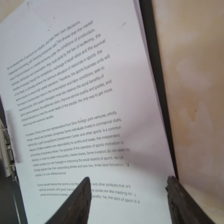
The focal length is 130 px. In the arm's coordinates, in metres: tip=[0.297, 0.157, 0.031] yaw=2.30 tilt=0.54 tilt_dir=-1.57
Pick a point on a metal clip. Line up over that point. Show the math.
Metal clip: pixel (2, 147)
Spot straight below the gripper: (135, 171)
Gap right in the image ≈ -0.176 m
Gap up in the image ≈ 0.000 m
Image right, in the arm's axes = (cos(yaw), sin(yaw)) = (cos(2.30), sin(2.30)) = (-0.666, 0.746)
Image up, in the arm's axes = (-sin(yaw), cos(yaw)) = (-0.746, -0.666)
Move = gap right × image right + gap up × image up = -0.176 × (-0.666, 0.746) + 0.000 × (-0.746, -0.666) = (0.117, -0.131) m
Target = tip + move = (0.297, 0.157) + (0.117, -0.131) = (0.414, 0.026) m
Length of the move = √(0.117² + (-0.131)²) = 0.176 m
Lined up to begin with (within 0.02 m)? 0.176 ≥ 0.02, so no
